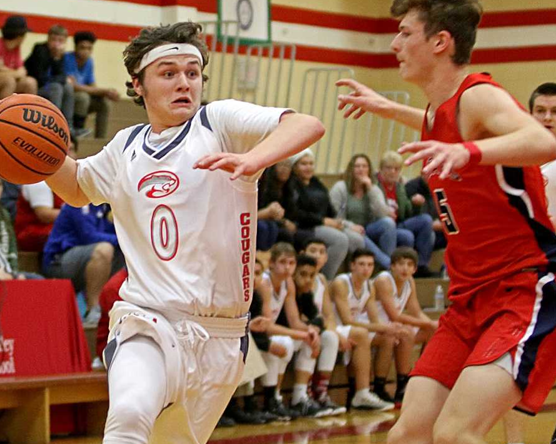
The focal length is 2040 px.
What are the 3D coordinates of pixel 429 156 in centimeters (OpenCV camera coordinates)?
(45, -19, 605)

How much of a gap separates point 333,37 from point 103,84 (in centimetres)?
622

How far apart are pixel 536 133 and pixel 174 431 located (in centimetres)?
166

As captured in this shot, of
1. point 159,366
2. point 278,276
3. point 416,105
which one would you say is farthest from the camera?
point 416,105

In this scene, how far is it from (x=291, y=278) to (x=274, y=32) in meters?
11.4

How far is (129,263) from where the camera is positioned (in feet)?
23.9

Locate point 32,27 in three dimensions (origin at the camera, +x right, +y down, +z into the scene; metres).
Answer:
(-2.81, -2.23, 23.28)

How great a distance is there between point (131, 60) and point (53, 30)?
1200cm

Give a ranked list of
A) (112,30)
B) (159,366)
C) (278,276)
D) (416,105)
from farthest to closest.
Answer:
1. (416,105)
2. (112,30)
3. (278,276)
4. (159,366)

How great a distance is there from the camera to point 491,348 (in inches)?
266

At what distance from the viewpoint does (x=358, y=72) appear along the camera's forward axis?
3054 cm

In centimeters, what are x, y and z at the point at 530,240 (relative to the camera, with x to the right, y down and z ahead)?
(86, 6, 699)

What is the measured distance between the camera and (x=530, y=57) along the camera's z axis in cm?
2973

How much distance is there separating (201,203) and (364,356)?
438 inches

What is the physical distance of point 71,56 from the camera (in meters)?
20.9

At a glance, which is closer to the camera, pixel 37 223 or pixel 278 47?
pixel 37 223

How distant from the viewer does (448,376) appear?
274 inches

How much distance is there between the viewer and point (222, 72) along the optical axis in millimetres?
24181

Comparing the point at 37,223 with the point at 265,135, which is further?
the point at 37,223

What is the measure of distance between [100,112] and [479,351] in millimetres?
14678

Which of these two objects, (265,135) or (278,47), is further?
(278,47)

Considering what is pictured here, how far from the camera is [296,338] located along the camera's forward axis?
55.3 feet

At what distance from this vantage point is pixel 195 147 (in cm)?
718
